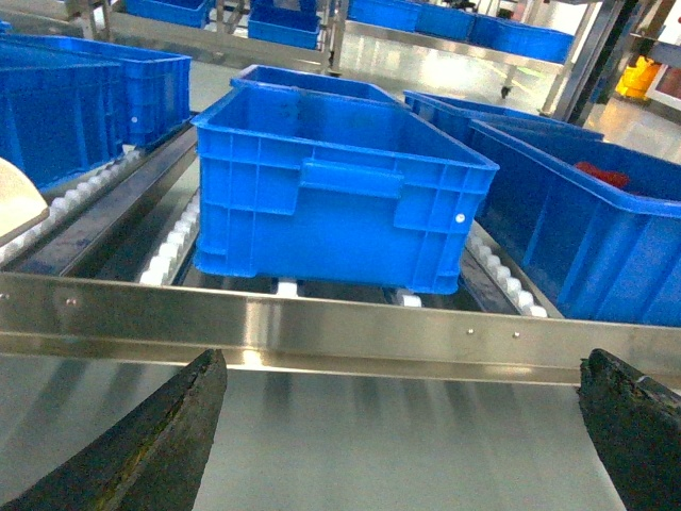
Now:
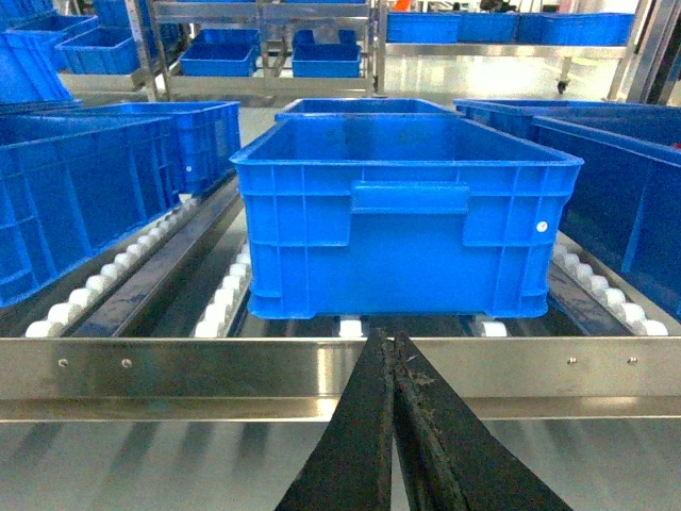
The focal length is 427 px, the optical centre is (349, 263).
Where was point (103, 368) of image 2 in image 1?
[47, 305]
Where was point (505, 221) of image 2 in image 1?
[430, 210]
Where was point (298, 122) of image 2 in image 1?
[254, 91]
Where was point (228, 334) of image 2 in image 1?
[172, 284]
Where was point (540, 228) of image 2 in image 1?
[458, 219]
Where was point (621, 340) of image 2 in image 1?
[509, 318]
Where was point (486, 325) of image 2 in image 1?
[405, 297]
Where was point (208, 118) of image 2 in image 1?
[158, 70]
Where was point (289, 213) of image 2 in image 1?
[243, 179]
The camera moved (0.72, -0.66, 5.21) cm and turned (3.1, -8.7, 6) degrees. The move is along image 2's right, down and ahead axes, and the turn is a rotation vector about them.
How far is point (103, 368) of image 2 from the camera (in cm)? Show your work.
Same point in image 1: (47, 305)
Lens distortion: small
With the camera's turn undone = (47, 305) rotated by (-3.1, 8.7, -6) degrees = (140, 350)
Shift in x = 140 - 103 = 37 px
Pixels from centre = 140 - 349 = -209 px
Depth = (focal length * move right - pixels from centre * move ahead) / shift = (427 * 0.72 - (-209) * 5.21) / 37 = (307.44 - (-1088.89)) / 37 = 1396.33 / 37 = 37.7 cm
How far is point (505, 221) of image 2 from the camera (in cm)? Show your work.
Same point in image 1: (430, 210)
Lens distortion: small
With the camera's turn undone = (430, 210) rotated by (-3.1, 8.7, -6) degrees = (494, 220)
Shift in x = 494 - 505 = -11 px
Pixels from centre = 494 - 349 = 145 px
Depth = (focal length * move right - pixels from centre * move ahead) / shift = (427 * 0.72 - 145 * 5.21) / (-11) = (307.44 - 755.45) / (-11) = -448.01 / (-11) = 40.7 cm
